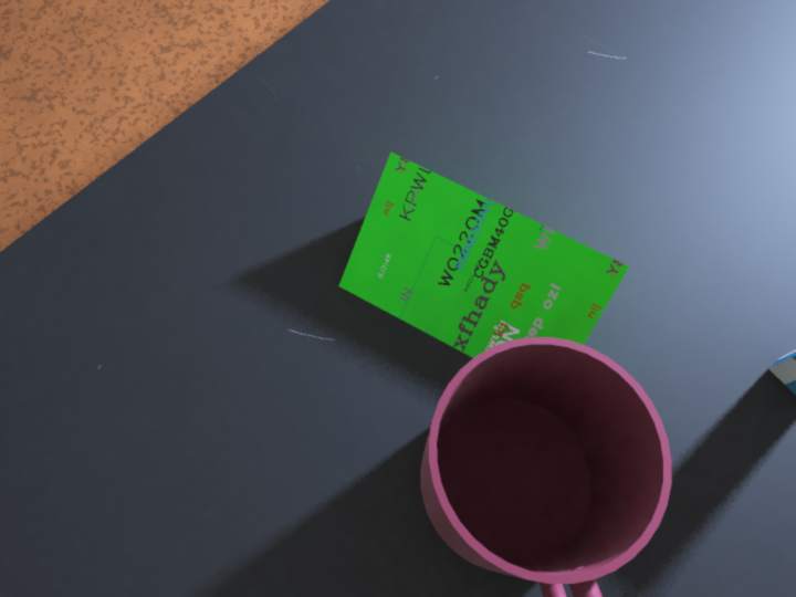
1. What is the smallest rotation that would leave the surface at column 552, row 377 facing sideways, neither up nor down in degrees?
0 degrees.
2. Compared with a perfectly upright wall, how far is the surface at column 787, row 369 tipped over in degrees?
0 degrees.
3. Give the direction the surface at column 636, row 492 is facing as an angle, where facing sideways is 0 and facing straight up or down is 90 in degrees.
0 degrees.
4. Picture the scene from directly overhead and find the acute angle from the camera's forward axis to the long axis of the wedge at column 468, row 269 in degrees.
60 degrees.
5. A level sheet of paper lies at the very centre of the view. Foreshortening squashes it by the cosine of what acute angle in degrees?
21 degrees.
